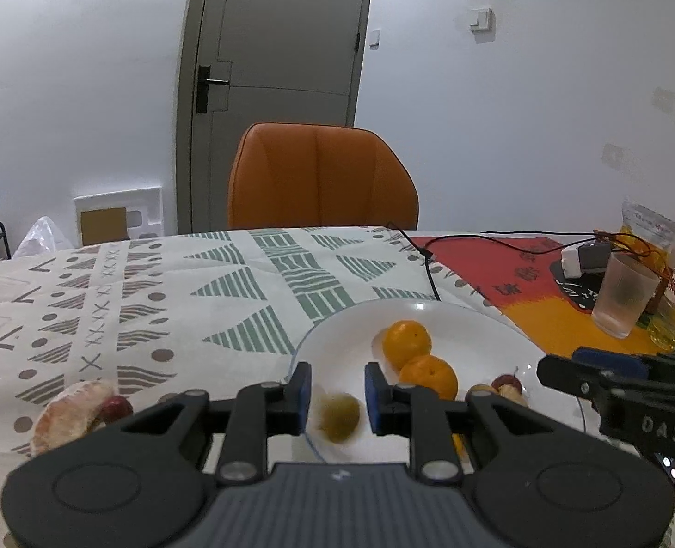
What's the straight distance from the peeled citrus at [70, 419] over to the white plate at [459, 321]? My estimate is 12.3 inches.
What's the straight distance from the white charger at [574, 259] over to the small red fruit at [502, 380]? My estimate is 16.3 inches.
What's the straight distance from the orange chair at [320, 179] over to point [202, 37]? My estimate is 43.8 inches.
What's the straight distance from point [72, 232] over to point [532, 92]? My estimate is 77.3 inches.
